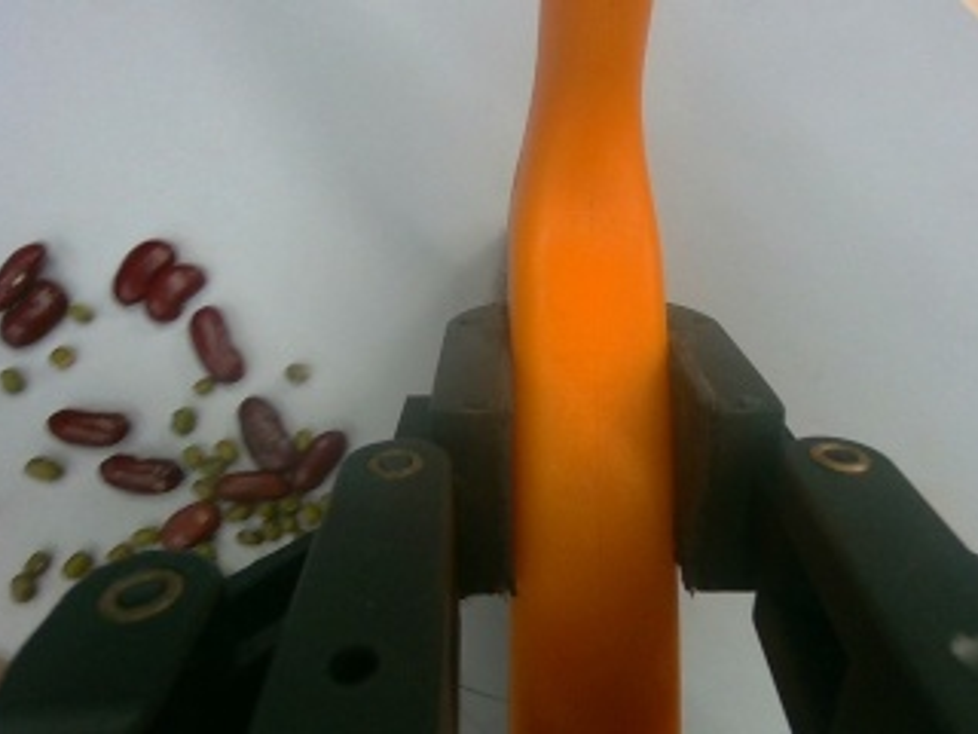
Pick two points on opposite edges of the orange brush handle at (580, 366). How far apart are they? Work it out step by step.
Physical size ≈ 2.0 cm
Endpoints: (514, 366), (664, 366)
Size in the image = 664 - 514 = 150 px
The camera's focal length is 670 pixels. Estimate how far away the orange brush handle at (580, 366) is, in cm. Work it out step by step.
Depth = focal length · physical size / size in the image = 670 · 2.0 / 150 = 8.9 cm
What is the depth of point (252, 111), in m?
0.158
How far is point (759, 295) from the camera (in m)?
0.175
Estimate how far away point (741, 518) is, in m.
0.079
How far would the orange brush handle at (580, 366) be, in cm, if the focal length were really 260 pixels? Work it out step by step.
Depth = focal length · physical size / size in the image = 260 · 2.0 / 150 = 3.5 cm
